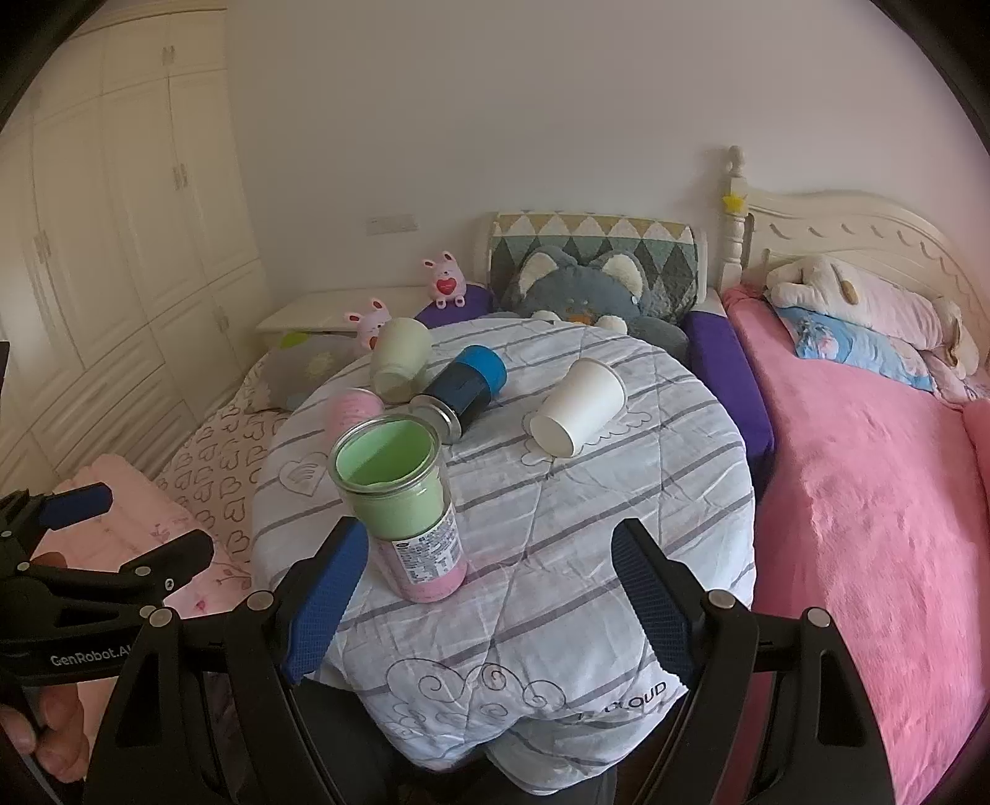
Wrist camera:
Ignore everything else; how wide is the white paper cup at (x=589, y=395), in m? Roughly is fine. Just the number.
0.06
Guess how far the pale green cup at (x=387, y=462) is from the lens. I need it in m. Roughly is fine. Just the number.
0.24
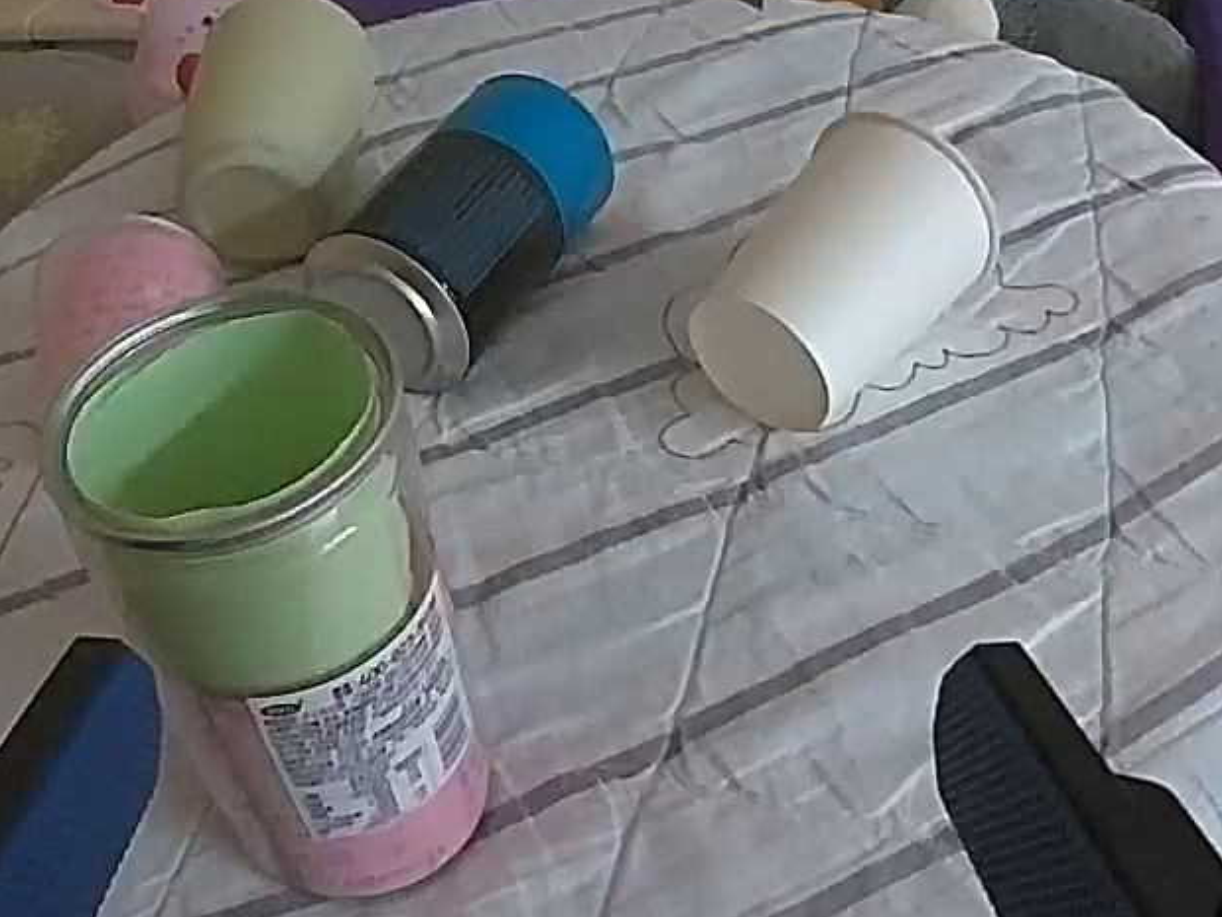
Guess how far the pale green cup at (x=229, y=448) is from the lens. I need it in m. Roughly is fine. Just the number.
0.24
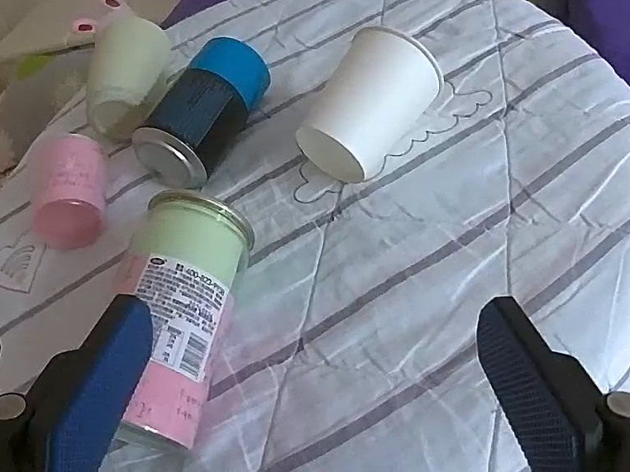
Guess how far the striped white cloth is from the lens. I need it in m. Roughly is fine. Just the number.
0.20
